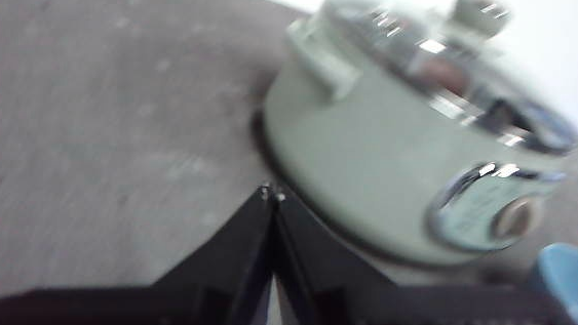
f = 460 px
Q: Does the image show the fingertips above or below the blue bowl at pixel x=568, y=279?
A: Above
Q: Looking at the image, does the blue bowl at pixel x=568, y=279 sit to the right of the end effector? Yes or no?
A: Yes
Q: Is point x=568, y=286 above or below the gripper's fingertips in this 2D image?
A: Below
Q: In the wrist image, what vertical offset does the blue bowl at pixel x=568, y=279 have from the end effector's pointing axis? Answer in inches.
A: Down: 8.1 inches
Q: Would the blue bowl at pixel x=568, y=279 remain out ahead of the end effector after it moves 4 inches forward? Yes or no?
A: Yes
